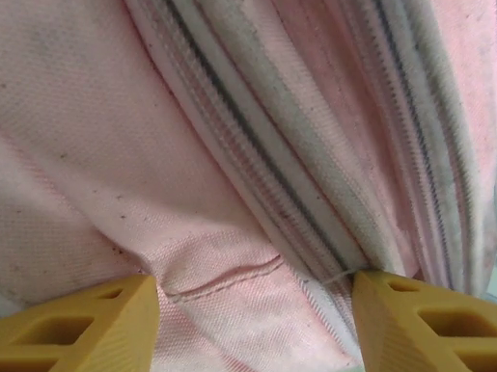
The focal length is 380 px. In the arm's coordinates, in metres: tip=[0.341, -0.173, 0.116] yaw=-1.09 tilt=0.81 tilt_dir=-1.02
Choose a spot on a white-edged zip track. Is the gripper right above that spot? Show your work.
White-edged zip track: at (233, 119)
Spot straight below the gripper: (252, 287)
Gap right in the image ≈ -0.005 m
Gap up in the image ≈ 0.046 m
Image right, in the arm's axes = (cos(yaw), sin(yaw)) = (cos(-1.09), sin(-1.09)) = (0.462, -0.887)
Image up, in the arm's axes = (-sin(yaw), cos(yaw)) = (0.887, 0.462)
Move = gap right × image right + gap up × image up = -0.005 × (0.462, -0.887) + 0.046 × (0.887, 0.462) = (0.038, 0.026) m
New position = tip + move = (0.341, -0.173) + (0.038, 0.026) = (0.379, -0.147) m
Distance to move = √(0.038² + 0.026²) = 0.046 m
Lined up (within 0.02 m)? 0.046 ≥ 0.02, so no
